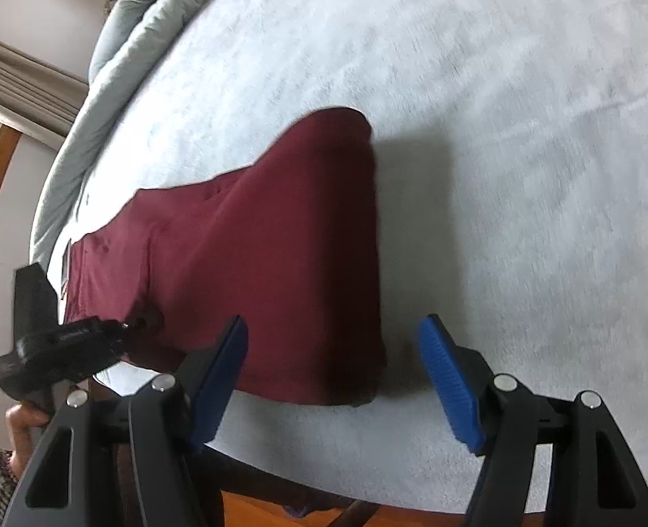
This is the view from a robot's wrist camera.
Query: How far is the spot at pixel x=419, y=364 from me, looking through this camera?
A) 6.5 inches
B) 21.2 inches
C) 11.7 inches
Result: A)
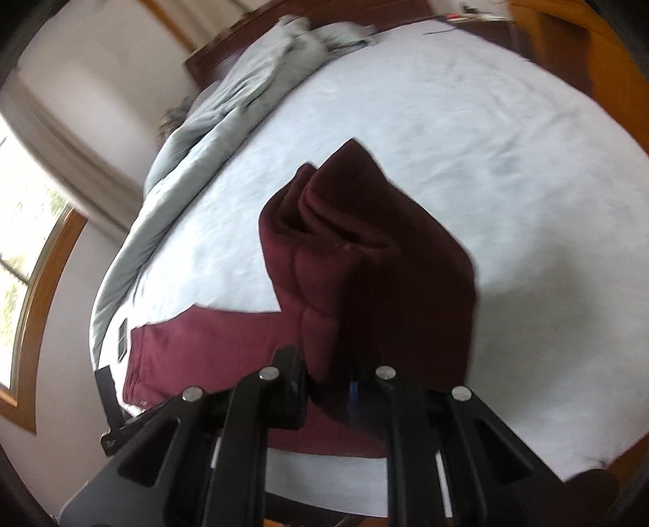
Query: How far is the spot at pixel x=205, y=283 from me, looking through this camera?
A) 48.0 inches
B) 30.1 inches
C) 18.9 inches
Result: C)
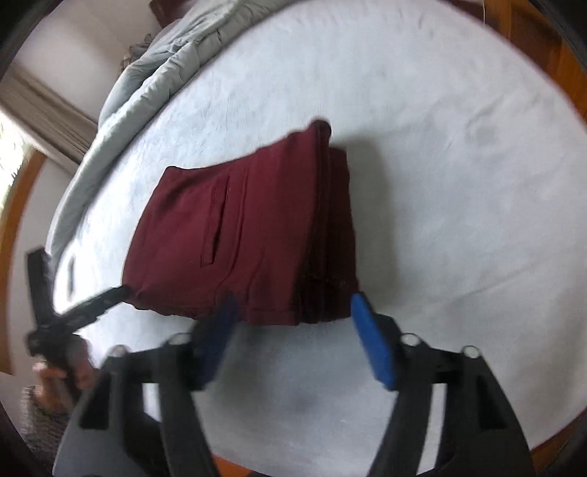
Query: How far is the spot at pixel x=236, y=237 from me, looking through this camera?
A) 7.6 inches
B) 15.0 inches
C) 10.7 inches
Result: A)
